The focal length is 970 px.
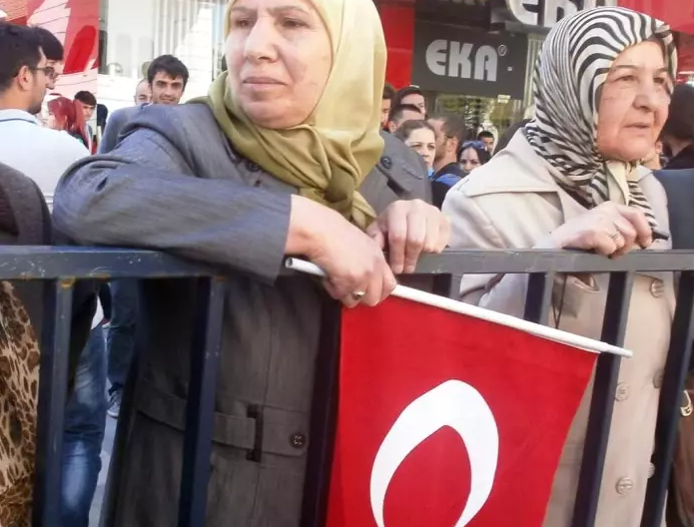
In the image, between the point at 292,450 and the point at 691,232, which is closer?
the point at 292,450

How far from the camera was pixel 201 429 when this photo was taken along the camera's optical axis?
145cm

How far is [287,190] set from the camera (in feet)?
5.82

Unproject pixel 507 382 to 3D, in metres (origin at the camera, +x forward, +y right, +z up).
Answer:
(1.66, 0.27, -0.20)

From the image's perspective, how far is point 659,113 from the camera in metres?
2.48

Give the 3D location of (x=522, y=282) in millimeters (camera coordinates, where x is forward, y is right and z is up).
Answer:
(2154, 382, -44)

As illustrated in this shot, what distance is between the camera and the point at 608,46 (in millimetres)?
2442

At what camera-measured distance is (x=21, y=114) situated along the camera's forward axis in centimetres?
371

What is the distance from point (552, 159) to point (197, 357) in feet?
4.26

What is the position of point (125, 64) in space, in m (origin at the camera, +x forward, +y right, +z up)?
(10.21, -2.36, 2.12)

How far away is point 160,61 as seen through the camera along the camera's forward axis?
590cm

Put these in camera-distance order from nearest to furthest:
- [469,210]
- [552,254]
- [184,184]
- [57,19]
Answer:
[184,184]
[552,254]
[469,210]
[57,19]

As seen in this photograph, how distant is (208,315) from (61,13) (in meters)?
8.70

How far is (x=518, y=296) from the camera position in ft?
7.07

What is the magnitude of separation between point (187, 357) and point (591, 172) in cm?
121

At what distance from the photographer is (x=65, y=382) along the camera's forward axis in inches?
51.8

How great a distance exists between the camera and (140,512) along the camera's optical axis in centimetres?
172

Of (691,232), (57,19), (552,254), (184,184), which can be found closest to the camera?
(184,184)

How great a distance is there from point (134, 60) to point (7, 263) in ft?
31.3

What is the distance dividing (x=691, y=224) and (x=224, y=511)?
1.78m

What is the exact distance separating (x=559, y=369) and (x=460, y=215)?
675mm

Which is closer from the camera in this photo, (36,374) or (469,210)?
(36,374)

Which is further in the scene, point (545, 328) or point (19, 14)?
point (19, 14)
